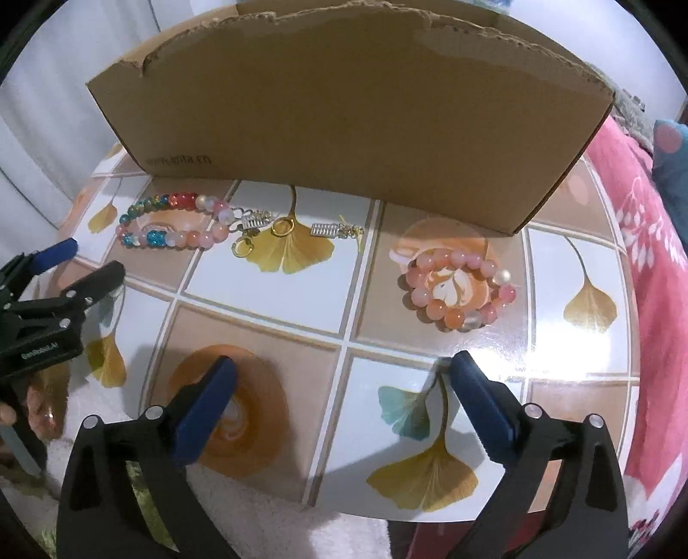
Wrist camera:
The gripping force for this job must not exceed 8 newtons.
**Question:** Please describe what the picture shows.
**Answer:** Beaded bracelets and small metallic jewellery pieces lie on a leaf-patterned surface in front of a cardboard box, with black gripper parts in the foreground.

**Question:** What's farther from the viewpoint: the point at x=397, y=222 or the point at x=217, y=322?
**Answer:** the point at x=397, y=222

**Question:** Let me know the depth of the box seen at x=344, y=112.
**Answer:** 9.8 cm

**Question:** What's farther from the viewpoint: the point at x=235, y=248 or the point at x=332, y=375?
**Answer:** the point at x=235, y=248

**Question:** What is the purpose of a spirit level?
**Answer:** A spirit level is used to check whether a surface is horizontal or vertical.

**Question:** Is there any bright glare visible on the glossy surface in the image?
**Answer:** Yes, on the right side.

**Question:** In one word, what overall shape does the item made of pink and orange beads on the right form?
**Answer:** Circular

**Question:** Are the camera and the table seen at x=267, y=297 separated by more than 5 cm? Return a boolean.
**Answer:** true

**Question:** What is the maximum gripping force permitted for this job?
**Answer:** 8 newtons

